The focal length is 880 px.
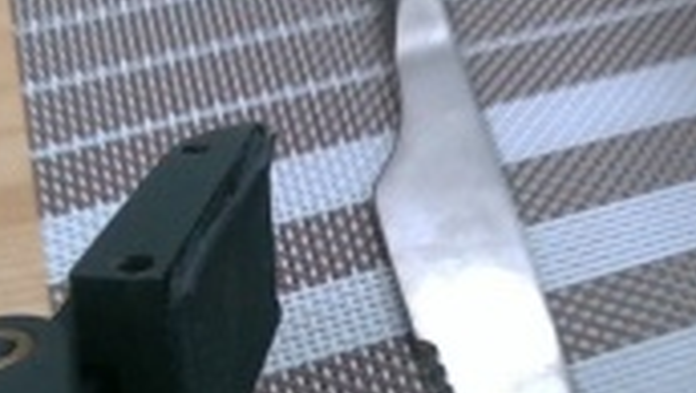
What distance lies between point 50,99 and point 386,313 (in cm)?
6.8

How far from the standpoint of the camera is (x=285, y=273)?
0.446ft

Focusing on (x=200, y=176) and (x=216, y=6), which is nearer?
(x=200, y=176)

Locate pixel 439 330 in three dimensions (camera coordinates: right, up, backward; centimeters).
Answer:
(1.4, -2.0, -12.8)

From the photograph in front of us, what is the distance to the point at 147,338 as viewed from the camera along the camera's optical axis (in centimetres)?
7.7

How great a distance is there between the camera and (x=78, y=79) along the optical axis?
0.15 meters

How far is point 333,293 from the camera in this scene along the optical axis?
134 millimetres

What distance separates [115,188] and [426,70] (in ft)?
0.18

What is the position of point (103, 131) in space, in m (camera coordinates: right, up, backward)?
(-0.040, 0.011, -0.150)

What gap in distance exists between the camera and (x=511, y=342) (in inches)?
4.99

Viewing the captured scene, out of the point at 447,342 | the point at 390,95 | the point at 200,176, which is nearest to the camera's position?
the point at 200,176

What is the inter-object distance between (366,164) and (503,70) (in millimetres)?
30

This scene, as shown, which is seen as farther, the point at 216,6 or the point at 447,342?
the point at 216,6

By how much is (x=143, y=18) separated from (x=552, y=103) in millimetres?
73

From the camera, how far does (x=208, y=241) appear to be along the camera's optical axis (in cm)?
8.5

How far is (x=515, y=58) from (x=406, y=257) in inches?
1.69

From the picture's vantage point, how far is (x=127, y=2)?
162 millimetres

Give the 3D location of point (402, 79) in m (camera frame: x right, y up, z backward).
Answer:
(0.010, 0.020, -0.151)

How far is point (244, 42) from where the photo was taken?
15.7 centimetres

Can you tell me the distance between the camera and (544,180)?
141 mm

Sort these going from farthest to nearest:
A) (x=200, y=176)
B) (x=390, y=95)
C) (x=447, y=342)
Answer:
(x=390, y=95) > (x=447, y=342) > (x=200, y=176)
